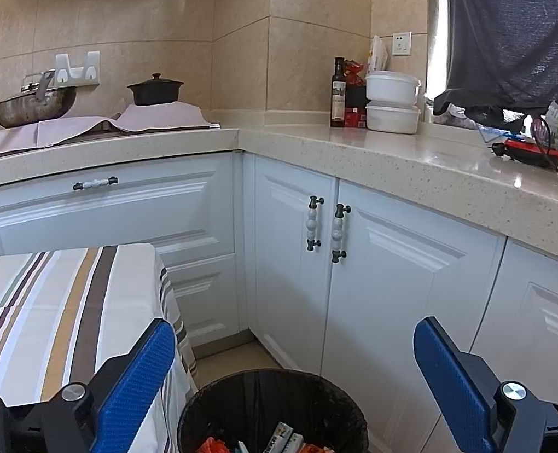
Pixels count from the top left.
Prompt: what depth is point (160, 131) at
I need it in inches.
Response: 32.8 inches

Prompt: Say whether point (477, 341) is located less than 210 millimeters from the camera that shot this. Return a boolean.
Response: False

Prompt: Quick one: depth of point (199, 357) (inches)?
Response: 43.3 inches

